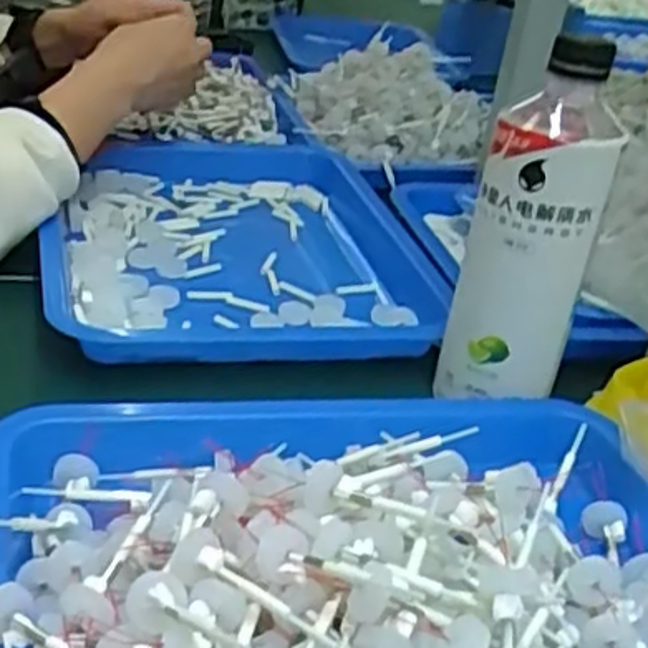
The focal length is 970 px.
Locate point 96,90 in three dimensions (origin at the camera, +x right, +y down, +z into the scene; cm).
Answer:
(-16.7, -17.1, 71.2)

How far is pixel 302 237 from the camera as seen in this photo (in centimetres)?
77.1

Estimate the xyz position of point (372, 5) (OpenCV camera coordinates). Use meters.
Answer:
(0.093, -0.621, 1.931)

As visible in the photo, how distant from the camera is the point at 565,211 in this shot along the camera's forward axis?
19.84 inches

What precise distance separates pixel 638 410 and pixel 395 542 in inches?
7.33

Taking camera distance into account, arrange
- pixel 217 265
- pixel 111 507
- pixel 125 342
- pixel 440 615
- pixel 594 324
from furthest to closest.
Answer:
1. pixel 217 265
2. pixel 594 324
3. pixel 125 342
4. pixel 111 507
5. pixel 440 615

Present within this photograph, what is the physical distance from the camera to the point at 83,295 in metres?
0.59

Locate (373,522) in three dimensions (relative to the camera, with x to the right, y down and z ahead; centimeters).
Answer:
(1.9, 7.5, 36.7)

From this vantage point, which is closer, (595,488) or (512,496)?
(512,496)

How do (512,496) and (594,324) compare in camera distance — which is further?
(594,324)

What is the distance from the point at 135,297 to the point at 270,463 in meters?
0.26

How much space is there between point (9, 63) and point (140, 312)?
40.0cm

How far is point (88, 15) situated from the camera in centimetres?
86.8

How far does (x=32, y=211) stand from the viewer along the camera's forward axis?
652 millimetres

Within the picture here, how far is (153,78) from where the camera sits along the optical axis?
75.1 centimetres

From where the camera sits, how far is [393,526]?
37.1cm

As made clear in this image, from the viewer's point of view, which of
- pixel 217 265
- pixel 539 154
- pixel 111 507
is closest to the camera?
pixel 111 507

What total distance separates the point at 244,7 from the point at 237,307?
896mm

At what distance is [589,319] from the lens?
0.63 m

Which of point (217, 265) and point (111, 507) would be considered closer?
point (111, 507)

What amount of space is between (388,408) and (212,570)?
0.20 m

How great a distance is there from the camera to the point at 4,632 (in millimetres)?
336

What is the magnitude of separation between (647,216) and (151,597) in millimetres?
488
